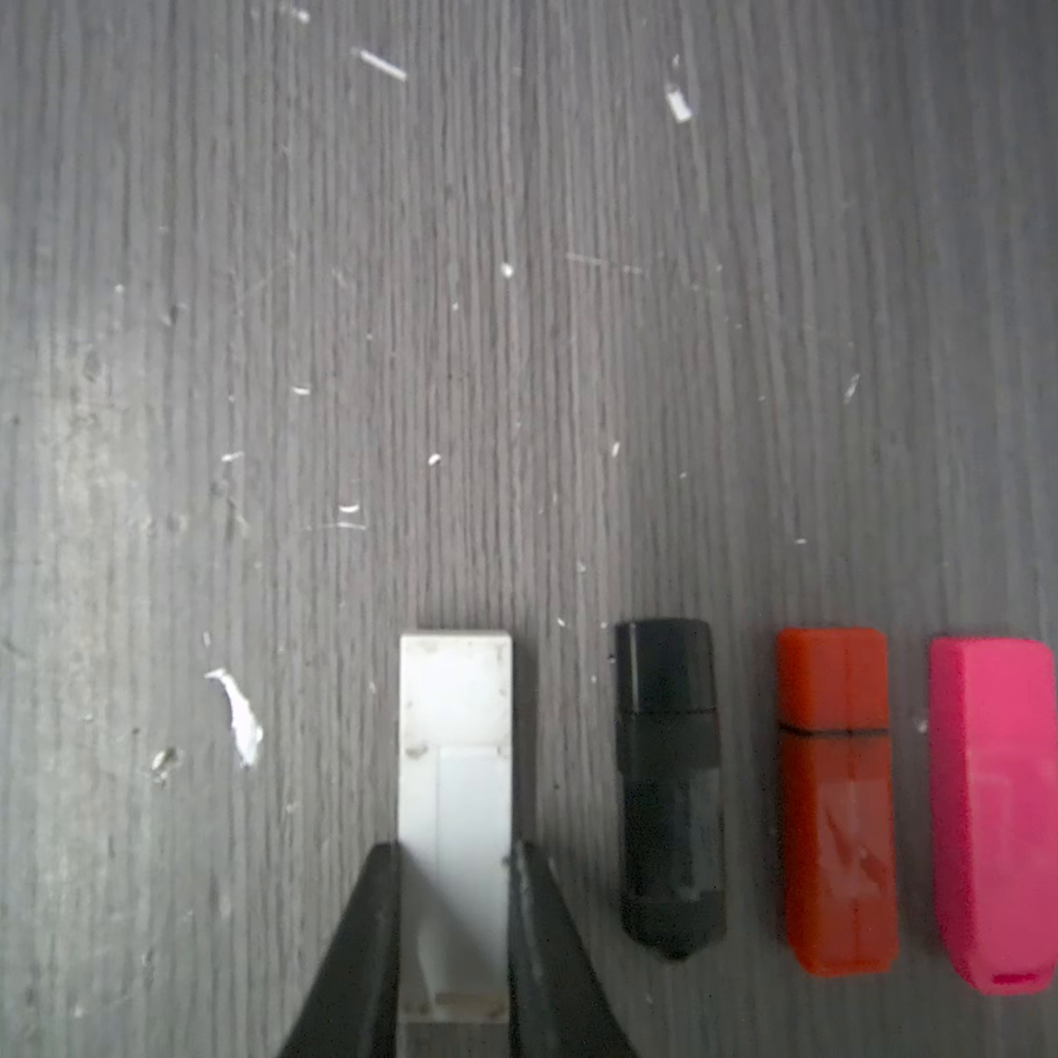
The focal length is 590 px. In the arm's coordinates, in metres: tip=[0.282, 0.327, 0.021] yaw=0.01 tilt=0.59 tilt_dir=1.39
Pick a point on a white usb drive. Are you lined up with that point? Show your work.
White usb drive: at (457, 733)
Going straight down, the gripper lands at: (464, 872)
Error right in the image ≈ -0.002 m
Error up in the image ≈ 0.021 m
Image right, in the arm's axes = (cos(yaw), sin(yaw)) = (cos(0.01), sin(0.01)) = (1.000, 0.010)
Image up, in the arm's axes = (-sin(yaw), cos(yaw)) = (-0.010, 1.000)
Move = error right × image right + error up × image up = -0.002 × (1.000, 0.010) + 0.021 × (-0.010, 1.000) = (-0.002, 0.021) m
Goal = tip + move = (0.282, 0.327) + (-0.002, 0.021) = (0.280, 0.348) m
Length of the move = √((-0.002)² + 0.021²) = 0.021 m
Lined up (within 0.02 m)? 0.021 ≥ 0.02, so no
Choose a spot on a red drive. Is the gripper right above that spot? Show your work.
Red drive: at (838, 796)
Going straight down, the gripper lands at: (464, 872)
Error right in the image ≈ 0.064 m
Error up in the image ≈ 0.009 m
Image right, in the arm's axes = (cos(yaw), sin(yaw)) = (cos(0.01), sin(0.01)) = (1.000, 0.010)
Image up, in the arm's axes = (-sin(yaw), cos(yaw)) = (-0.010, 1.000)
Move = error right × image right + error up × image up = 0.064 × (1.000, 0.010) + 0.009 × (-0.010, 1.000) = (0.064, 0.010) m
Goal = tip + move = (0.282, 0.327) + (0.064, 0.010) = (0.346, 0.337) m
Length of the move = √(0.064² + 0.010²) = 0.065 m
Lined up (within 0.02 m)? 0.065 ≥ 0.02, so no
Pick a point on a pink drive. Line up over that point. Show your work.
Pink drive: at (996, 806)
Going straight down, the gripper lands at: (464, 872)
Error right in the image ≈ 0.094 m
Error up in the image ≈ 0.007 m
Image right, in the arm's axes = (cos(yaw), sin(yaw)) = (cos(0.01), sin(0.01)) = (1.000, 0.010)
Image up, in the arm's axes = (-sin(yaw), cos(yaw)) = (-0.010, 1.000)
Move = error right × image right + error up × image up = 0.094 × (1.000, 0.010) + 0.007 × (-0.010, 1.000) = (0.094, 0.008) m
Goal = tip + move = (0.282, 0.327) + (0.094, 0.008) = (0.376, 0.335) m
Length of the move = √(0.094² + 0.008²) = 0.094 m
Lined up to begin with (within 0.02 m)? 0.094 ≥ 0.02, so no
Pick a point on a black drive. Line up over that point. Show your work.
Black drive: at (666, 789)
Going straight down, the gripper lands at: (464, 872)
Error right in the image ≈ 0.034 m
Error up in the image ≈ 0.011 m
Image right, in the arm's axes = (cos(yaw), sin(yaw)) = (cos(0.01), sin(0.01)) = (1.000, 0.010)
Image up, in the arm's axes = (-sin(yaw), cos(yaw)) = (-0.010, 1.000)
Move = error right × image right + error up × image up = 0.034 × (1.000, 0.010) + 0.011 × (-0.010, 1.000) = (0.034, 0.011) m
Goal = tip + move = (0.282, 0.327) + (0.034, 0.011) = (0.316, 0.338) m
Length of the move = √(0.034² + 0.011²) = 0.036 m
Lined up to begin with (within 0.02 m)? 0.036 ≥ 0.02, so no
